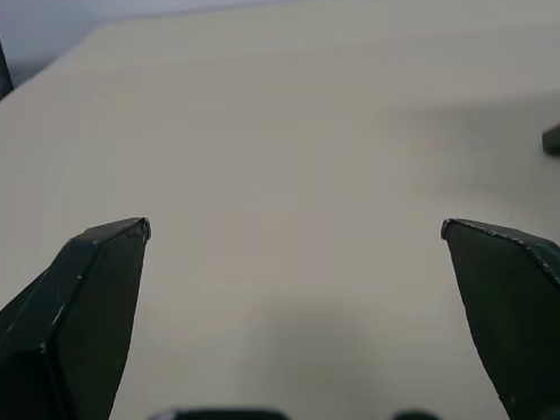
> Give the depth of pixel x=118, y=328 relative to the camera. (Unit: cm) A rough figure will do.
8
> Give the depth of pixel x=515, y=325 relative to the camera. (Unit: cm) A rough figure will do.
8
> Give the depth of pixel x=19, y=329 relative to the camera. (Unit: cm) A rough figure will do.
6
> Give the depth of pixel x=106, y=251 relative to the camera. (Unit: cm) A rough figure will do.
8
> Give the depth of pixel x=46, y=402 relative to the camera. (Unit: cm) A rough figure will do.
6
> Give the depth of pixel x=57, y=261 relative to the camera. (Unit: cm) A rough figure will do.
7
